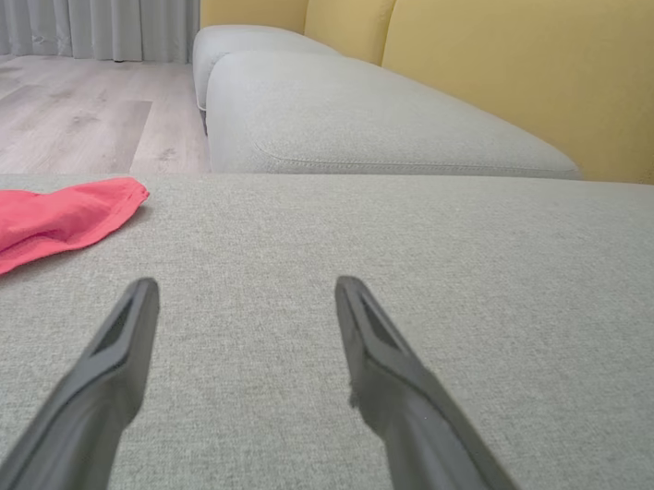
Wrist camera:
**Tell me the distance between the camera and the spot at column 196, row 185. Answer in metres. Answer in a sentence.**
It's roughly 0.395 m from the lens.

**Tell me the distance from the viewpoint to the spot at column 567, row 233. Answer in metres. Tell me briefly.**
Roughly 0.397 m.

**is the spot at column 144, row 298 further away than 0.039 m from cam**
Yes

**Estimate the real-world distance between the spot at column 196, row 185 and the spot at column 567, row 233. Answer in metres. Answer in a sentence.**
It's about 0.309 m.

